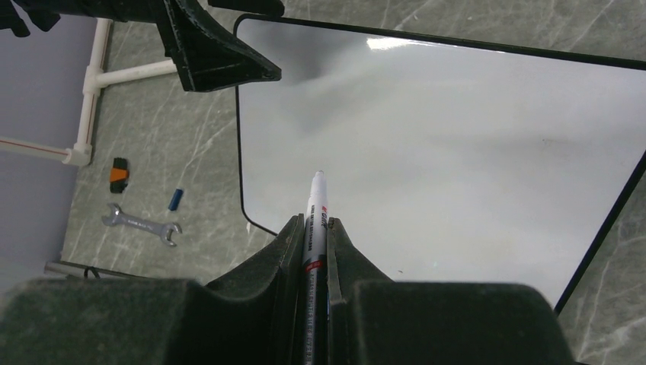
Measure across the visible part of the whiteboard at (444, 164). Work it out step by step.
True span ≈ 41.3 cm
Opposite edges: (239, 139), (624, 187)
Apparent span = √((624 − 239)² + (187 − 139)²) = 388 px
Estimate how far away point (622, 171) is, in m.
0.245
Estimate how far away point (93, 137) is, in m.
0.759
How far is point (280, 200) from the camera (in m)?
0.467
